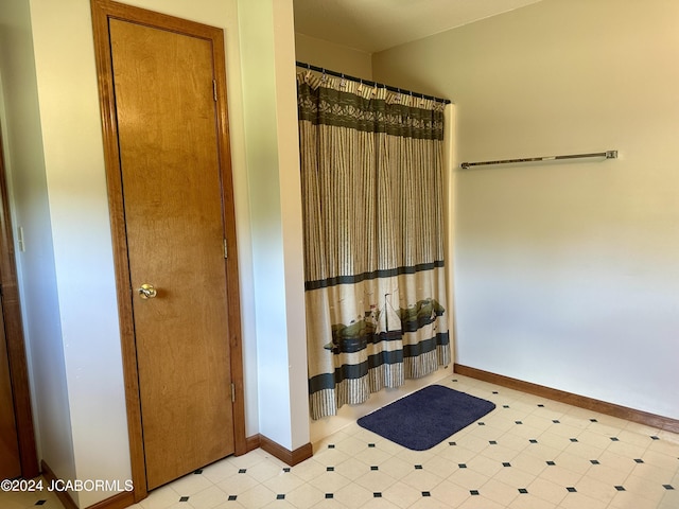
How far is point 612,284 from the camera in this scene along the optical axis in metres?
2.64

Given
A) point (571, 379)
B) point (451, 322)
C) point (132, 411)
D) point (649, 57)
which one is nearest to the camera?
point (132, 411)

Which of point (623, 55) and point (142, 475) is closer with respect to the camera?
point (142, 475)

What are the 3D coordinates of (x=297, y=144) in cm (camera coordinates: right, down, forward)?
(-20, -53, 221)

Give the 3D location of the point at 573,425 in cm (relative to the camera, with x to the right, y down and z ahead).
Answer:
(134, 98, 262)

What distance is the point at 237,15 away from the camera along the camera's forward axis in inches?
88.6

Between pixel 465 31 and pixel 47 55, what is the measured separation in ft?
8.25

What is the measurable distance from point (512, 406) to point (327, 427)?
1202mm

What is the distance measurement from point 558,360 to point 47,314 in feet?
9.29

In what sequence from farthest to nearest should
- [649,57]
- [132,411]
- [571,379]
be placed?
[571,379] → [649,57] → [132,411]

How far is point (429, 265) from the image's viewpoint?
10.2ft

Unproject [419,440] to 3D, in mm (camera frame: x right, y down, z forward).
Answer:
(440, 1023, 2510)

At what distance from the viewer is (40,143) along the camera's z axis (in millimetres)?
1733

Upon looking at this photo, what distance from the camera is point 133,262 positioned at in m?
1.97

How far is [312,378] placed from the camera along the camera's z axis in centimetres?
246

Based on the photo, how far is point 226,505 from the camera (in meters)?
2.01

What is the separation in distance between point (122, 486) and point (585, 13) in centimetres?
341

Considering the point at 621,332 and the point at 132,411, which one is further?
the point at 621,332

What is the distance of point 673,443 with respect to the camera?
240cm

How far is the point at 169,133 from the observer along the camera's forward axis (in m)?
2.04

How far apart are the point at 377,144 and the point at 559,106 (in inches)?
44.4

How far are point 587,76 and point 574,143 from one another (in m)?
0.38
